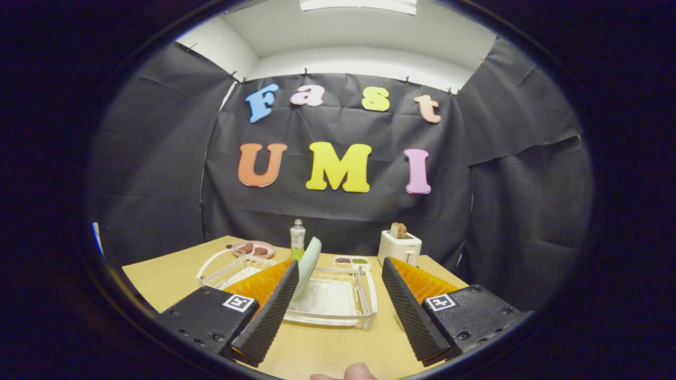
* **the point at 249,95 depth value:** 946mm
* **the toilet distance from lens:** Not in view
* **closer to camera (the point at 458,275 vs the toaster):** The toaster
